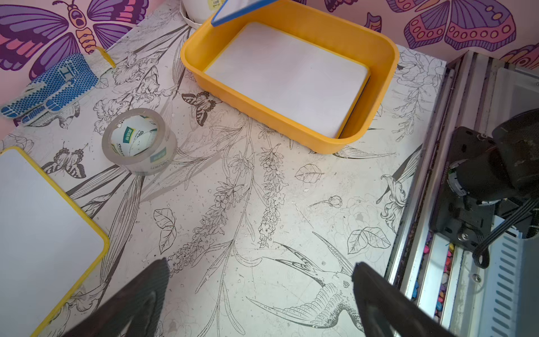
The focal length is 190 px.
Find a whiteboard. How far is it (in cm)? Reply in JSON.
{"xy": [292, 76], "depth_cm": 38.4}
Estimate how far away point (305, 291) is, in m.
0.27
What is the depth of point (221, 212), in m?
0.31
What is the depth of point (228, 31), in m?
0.41
